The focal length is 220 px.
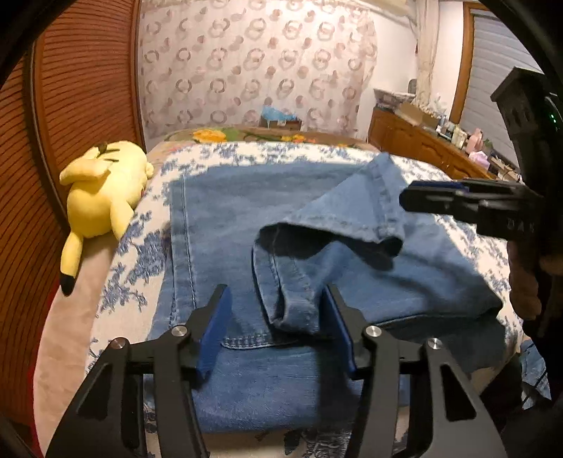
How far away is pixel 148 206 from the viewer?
231mm

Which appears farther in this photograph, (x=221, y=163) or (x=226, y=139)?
(x=226, y=139)

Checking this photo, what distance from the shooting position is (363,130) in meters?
2.041

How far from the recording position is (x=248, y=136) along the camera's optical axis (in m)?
1.172

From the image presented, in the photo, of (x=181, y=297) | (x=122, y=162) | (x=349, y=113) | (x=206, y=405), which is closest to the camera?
(x=206, y=405)

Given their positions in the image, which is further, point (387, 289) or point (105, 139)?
point (105, 139)

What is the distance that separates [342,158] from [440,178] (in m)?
0.280

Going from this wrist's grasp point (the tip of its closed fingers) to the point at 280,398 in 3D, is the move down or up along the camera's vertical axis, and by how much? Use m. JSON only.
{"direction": "down", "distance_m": 0.042}

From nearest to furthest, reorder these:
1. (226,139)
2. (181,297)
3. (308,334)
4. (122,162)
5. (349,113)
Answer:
(308,334)
(181,297)
(122,162)
(226,139)
(349,113)

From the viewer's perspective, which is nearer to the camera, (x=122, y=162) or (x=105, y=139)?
(x=122, y=162)

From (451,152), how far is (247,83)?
1755 millimetres

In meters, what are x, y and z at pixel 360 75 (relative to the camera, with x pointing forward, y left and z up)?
(1.585, -0.833, 1.591)

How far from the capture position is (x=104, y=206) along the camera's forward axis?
0.379 meters

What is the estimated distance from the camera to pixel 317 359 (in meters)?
0.103

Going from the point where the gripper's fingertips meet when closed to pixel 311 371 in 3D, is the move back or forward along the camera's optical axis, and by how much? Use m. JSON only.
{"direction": "back", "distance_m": 0.033}

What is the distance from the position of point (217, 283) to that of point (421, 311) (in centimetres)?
14.5

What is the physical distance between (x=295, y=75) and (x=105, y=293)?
2.115 m

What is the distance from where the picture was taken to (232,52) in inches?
52.41

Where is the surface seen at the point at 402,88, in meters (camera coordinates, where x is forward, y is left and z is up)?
(1.681, -1.411, 1.647)

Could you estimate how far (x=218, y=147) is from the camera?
0.370 metres

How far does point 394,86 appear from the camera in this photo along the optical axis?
1.670 metres

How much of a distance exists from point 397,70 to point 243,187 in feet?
8.409

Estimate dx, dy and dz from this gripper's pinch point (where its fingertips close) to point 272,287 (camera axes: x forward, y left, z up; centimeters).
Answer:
(0.5, 0.1, 0.3)

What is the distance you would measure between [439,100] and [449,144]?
1.947 feet

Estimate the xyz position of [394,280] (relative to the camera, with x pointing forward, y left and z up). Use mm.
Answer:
(144, -90, -32)

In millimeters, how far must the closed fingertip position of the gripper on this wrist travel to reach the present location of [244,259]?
39

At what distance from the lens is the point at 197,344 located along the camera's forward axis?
0.229ft
